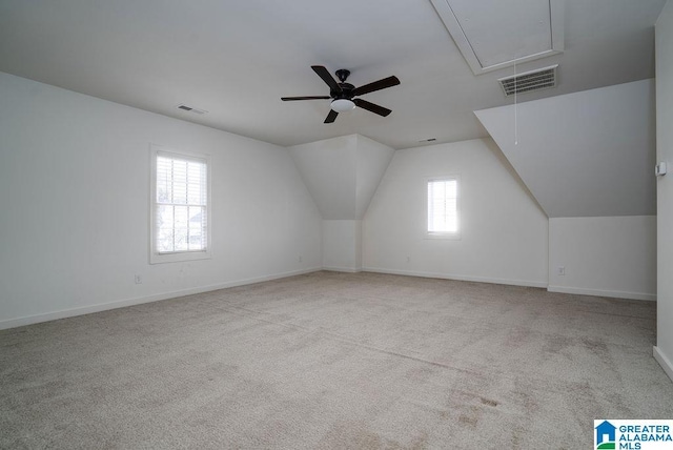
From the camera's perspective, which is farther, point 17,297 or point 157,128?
point 157,128

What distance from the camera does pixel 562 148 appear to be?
15.2 feet

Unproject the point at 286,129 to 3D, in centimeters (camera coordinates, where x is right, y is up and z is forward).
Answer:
(-88, 168, 569)

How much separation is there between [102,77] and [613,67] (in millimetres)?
5647

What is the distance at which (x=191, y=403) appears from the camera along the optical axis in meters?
2.06

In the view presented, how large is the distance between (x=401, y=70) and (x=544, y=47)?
1337mm

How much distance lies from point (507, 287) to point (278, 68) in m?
5.10

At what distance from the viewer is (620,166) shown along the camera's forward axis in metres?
4.49

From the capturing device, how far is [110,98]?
4.27 metres

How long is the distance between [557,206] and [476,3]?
13.2ft

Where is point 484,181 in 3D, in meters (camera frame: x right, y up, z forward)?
(2.84, 0.84, 6.18)

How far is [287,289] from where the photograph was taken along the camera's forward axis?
561 cm

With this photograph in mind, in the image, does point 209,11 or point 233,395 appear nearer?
point 233,395

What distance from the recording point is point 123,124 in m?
4.50

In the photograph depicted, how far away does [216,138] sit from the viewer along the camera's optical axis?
5.65 metres

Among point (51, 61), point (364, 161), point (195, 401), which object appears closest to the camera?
point (195, 401)

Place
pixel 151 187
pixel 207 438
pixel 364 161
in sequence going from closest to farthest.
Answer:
pixel 207 438
pixel 151 187
pixel 364 161

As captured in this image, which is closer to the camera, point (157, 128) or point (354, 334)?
point (354, 334)

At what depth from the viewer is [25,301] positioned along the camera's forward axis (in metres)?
3.68

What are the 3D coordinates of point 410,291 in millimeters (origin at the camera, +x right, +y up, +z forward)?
(1240, -1117, 5387)

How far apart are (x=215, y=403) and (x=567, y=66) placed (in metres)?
4.52

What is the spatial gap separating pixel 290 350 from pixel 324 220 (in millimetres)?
5247

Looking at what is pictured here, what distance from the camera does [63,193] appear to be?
3.95 metres
